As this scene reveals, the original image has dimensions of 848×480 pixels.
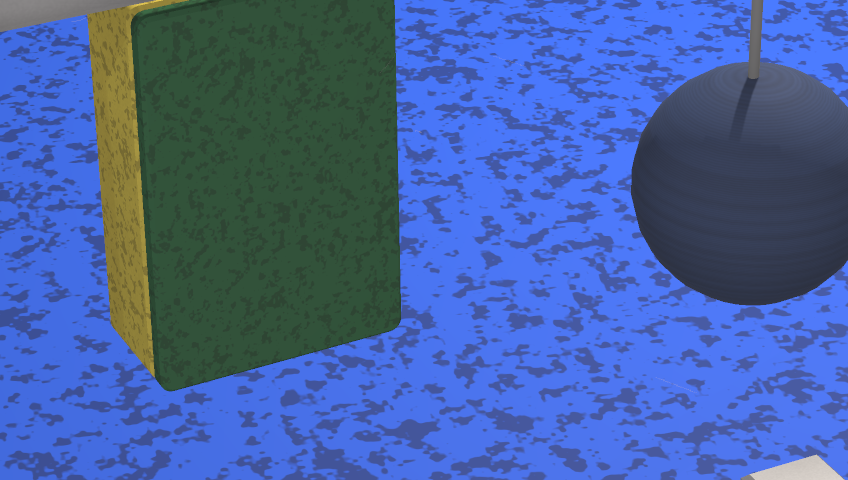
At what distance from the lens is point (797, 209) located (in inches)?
31.03

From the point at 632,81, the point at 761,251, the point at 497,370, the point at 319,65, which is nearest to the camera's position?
the point at 319,65

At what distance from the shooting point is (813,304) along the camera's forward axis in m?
1.10

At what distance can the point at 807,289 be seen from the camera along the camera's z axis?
811 mm

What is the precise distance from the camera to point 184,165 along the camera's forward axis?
0.73 m

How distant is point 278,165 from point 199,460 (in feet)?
0.93

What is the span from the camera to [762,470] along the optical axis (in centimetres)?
98.1

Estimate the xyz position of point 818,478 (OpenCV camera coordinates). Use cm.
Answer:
(12.9, 7.8, 97.6)

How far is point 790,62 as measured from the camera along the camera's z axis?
1275 millimetres

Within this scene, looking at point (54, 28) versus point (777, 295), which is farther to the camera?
point (54, 28)

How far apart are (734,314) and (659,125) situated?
29.5 centimetres

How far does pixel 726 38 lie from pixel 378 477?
14.59 inches

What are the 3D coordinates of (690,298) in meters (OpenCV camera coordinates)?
(0.098, 0.022, 1.102)

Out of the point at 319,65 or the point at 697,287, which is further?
the point at 697,287

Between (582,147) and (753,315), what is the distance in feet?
0.48

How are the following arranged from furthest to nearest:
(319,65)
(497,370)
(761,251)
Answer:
(497,370), (761,251), (319,65)

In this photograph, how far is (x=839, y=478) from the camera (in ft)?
3.20

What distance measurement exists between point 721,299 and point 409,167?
0.39 m

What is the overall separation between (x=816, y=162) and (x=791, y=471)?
0.704ft

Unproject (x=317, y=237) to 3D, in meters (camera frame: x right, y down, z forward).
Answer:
(-0.027, -0.001, 0.759)

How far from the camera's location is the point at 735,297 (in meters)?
0.81

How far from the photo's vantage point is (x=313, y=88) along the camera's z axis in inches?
29.08

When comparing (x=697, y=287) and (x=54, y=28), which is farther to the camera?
(x=54, y=28)
